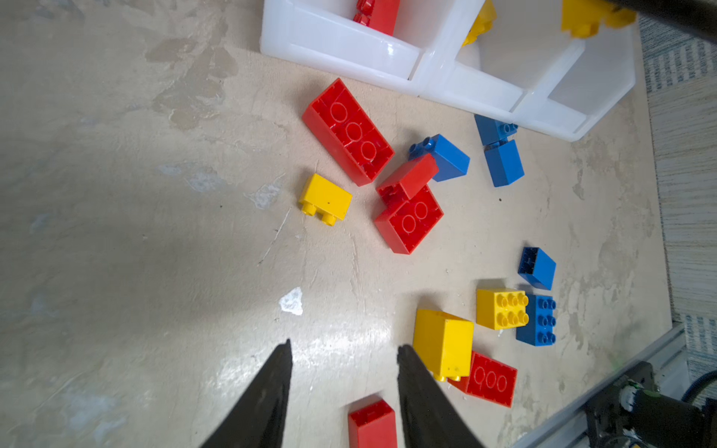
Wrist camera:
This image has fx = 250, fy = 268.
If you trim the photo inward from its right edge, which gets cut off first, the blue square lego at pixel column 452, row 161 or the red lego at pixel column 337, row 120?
the blue square lego

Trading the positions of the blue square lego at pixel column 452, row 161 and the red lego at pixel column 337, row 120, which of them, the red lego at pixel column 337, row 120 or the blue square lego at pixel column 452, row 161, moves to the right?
the red lego

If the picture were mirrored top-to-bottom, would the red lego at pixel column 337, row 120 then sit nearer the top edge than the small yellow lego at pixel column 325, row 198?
no

